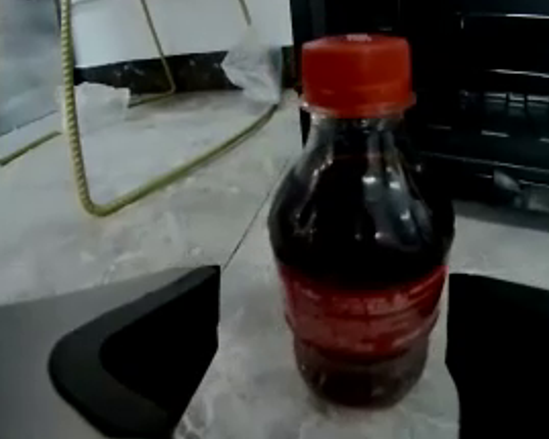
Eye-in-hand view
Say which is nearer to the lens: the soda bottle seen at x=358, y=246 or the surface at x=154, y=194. The soda bottle seen at x=358, y=246
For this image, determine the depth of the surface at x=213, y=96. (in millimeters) 696 mm
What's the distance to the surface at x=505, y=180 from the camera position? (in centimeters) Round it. 22 cm
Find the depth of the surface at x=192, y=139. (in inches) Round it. 20 in
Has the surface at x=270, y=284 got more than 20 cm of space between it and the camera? Yes
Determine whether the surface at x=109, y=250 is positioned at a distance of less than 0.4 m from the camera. Yes
